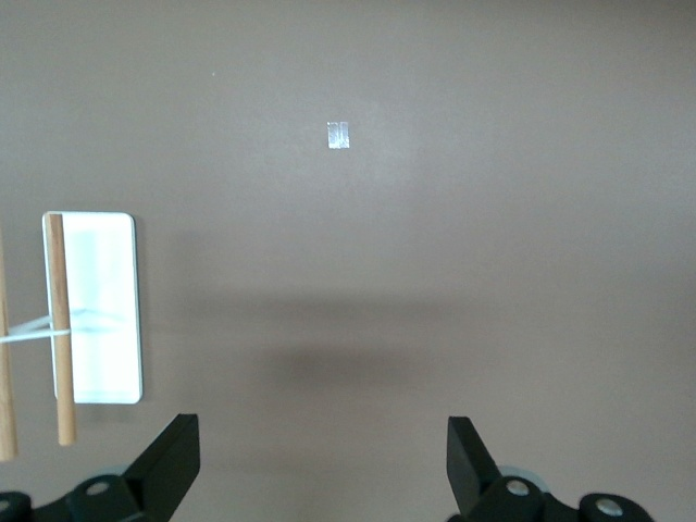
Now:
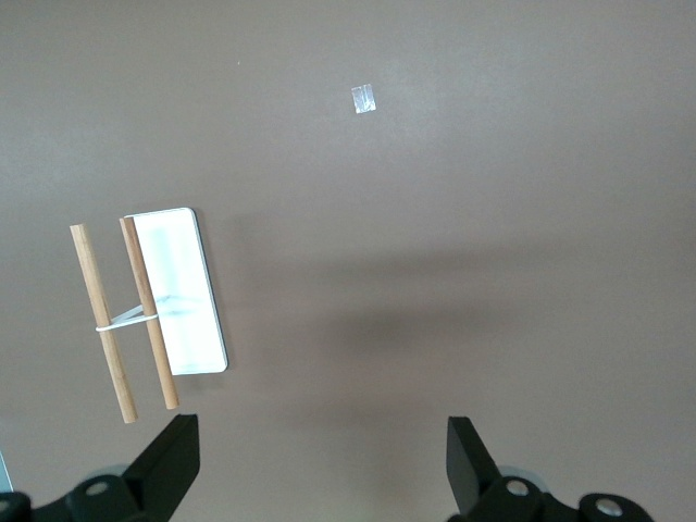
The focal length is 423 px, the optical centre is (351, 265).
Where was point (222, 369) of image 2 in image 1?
[135, 400]
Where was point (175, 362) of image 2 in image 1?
[79, 388]
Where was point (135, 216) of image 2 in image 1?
[64, 214]
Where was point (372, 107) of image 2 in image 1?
[345, 144]
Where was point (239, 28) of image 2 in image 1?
[220, 40]
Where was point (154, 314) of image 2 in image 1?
[67, 329]
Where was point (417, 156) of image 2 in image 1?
[383, 200]
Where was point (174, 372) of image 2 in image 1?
[76, 399]
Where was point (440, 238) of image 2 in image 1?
[395, 286]
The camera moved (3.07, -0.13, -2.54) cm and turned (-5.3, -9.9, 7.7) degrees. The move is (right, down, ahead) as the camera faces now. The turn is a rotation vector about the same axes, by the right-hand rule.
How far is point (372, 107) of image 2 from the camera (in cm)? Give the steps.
Same point in image 1: (345, 144)
Lens distortion: small
Without the rotation = (345, 144) rotated by (5.3, 9.9, -7.7) degrees = (400, 96)
Shift in x = 400 - 372 = 28 px
Pixels from centre = 400 - 351 = 49 px
Depth = (focal length * move right - pixels from centre * move ahead) / shift = (423 * 3.07 - 49 * (-2.54)) / 28 = (1298.61 - (-124.46)) / 28 = 1423.07 / 28 = 50.8 cm
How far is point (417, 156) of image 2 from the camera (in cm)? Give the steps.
Same point in image 1: (383, 200)
Lens distortion: small
Without the rotation = (383, 200) rotated by (5.3, 9.9, -7.7) degrees = (447, 148)
Shift in x = 447 - 417 = 30 px
Pixels from centre = 447 - 351 = 96 px
Depth = (focal length * move right - pixels from centre * move ahead) / shift = (423 * 3.07 - 96 * (-2.54)) / 30 = (1298.61 - (-243.84)) / 30 = 1542.45 / 30 = 51.4 cm
